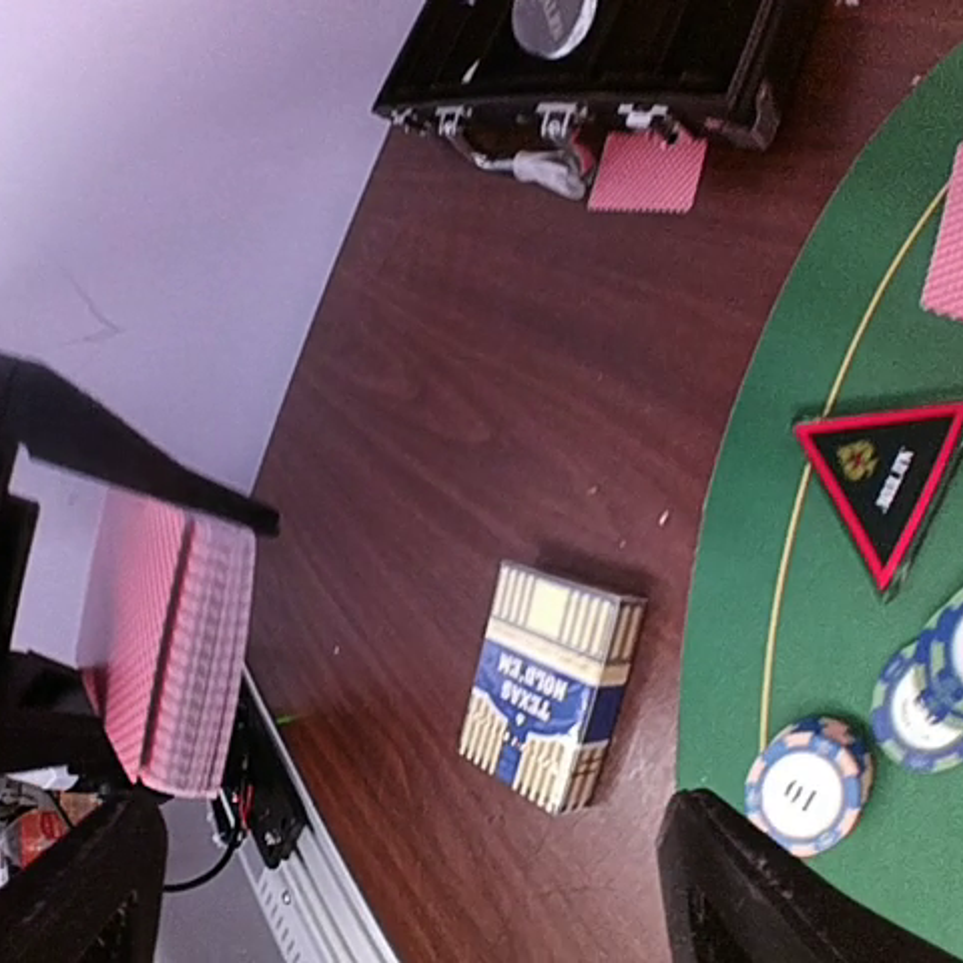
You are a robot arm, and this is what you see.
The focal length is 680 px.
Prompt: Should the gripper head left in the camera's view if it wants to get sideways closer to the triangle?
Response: no

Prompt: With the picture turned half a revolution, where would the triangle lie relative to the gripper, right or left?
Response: left

